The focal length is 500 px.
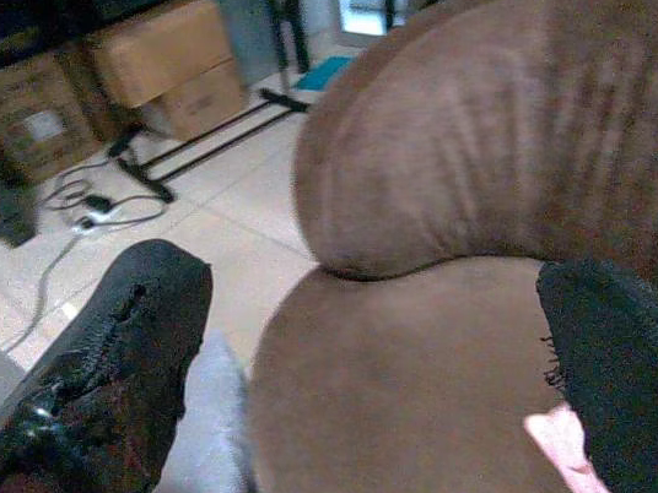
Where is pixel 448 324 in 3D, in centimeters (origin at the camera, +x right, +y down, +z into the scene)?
(14.4, 9.3, 60.3)

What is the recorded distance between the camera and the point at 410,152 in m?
0.600

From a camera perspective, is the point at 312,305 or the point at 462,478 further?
the point at 312,305

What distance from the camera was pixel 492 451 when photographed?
0.475 m

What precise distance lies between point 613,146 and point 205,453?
582 mm

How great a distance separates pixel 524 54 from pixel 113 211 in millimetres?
1298

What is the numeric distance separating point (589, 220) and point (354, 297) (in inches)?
12.23

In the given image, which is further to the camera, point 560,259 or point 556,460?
point 560,259

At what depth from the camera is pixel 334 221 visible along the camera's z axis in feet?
2.007

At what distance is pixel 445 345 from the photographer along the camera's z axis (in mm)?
578

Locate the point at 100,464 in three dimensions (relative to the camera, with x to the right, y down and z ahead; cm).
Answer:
(-2.8, 2.7, 6.4)

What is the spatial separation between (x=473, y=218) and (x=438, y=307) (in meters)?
0.128

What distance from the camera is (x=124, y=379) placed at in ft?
0.219

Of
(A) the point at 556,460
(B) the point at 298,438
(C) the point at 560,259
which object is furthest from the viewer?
(C) the point at 560,259

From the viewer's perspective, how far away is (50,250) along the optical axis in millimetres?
1472

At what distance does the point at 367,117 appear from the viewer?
1.922 ft

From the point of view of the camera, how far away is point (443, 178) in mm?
622

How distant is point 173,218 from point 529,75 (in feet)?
3.792

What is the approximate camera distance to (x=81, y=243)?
1.476 m

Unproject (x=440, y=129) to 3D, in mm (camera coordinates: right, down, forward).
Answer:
(135, -142, 600)

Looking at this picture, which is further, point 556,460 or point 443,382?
point 443,382

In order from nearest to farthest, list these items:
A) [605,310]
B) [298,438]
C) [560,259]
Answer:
1. [605,310]
2. [298,438]
3. [560,259]

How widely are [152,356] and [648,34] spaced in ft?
2.077
